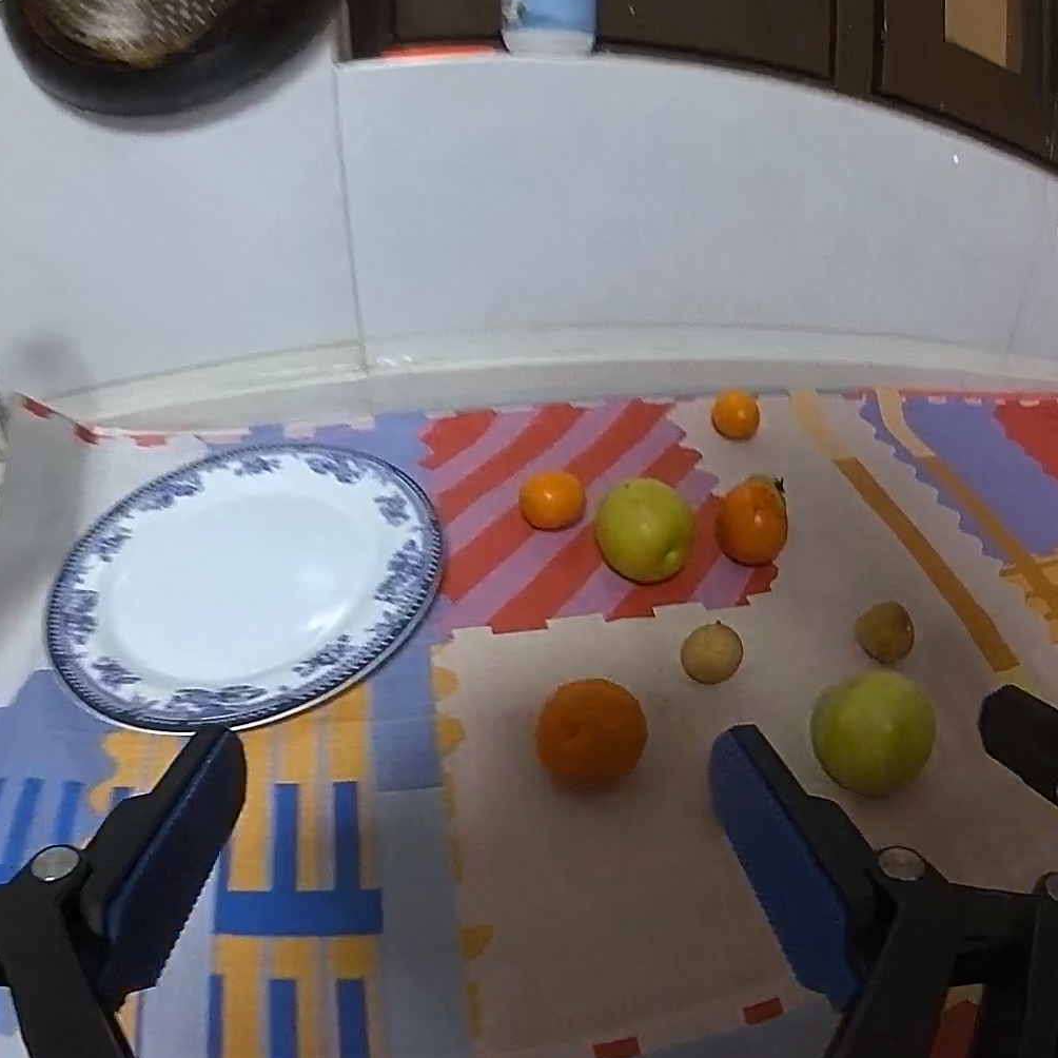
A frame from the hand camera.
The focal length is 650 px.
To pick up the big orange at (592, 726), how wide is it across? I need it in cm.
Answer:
4.0 cm
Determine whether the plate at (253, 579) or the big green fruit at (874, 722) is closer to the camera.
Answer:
The big green fruit
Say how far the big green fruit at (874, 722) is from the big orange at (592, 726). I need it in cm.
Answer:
10.9 cm
